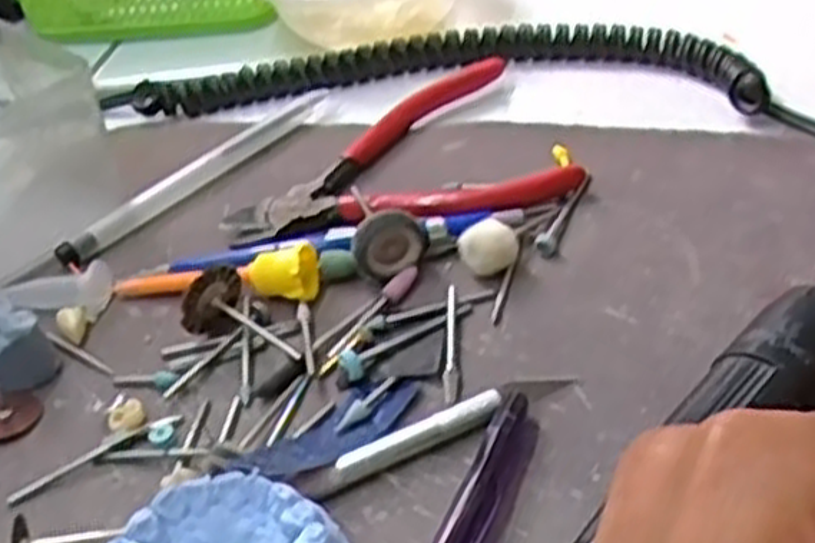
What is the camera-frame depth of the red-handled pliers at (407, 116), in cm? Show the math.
Opposite edges: (222, 226), (588, 173)
True size across the line of sight ≈ 13.7 cm
Size in the image = √((588 - 222)² + (226 - 173)²) = 370 px
Focal length ≈ 1030 px
Distance from the camera = focal length × true size / size in the image = 1030 × 13.7 / 370 = 38.1 cm
